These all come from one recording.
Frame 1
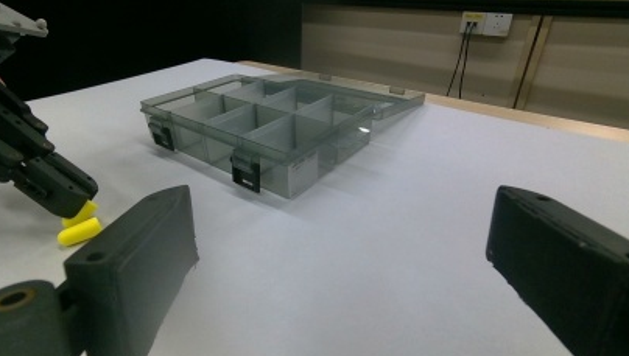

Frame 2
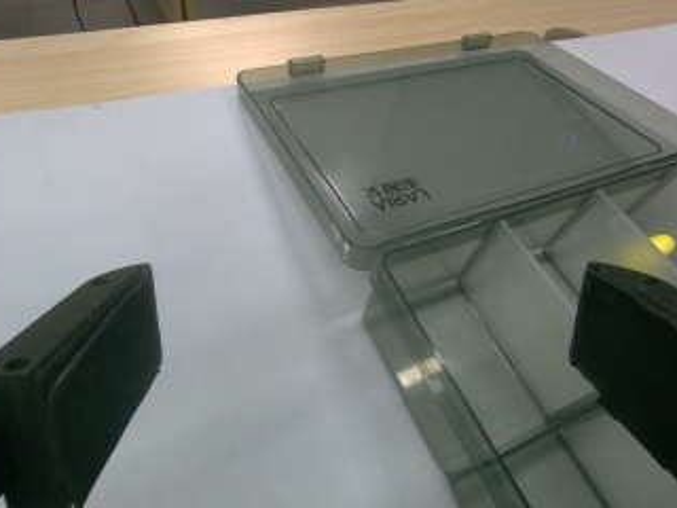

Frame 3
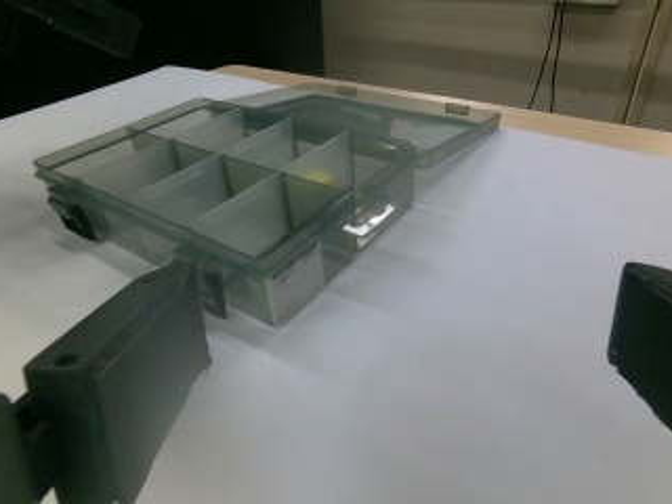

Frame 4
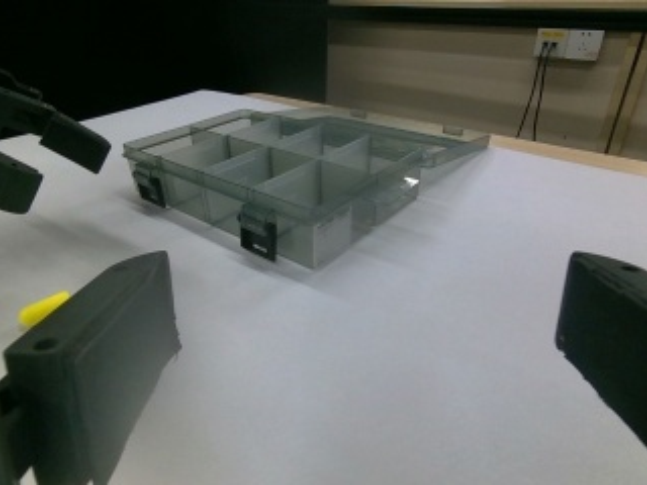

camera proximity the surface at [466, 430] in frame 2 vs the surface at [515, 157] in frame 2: The surface at [466, 430] in frame 2.
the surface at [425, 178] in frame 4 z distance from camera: 36.8 centimetres.
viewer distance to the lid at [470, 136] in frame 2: 24.6 centimetres.
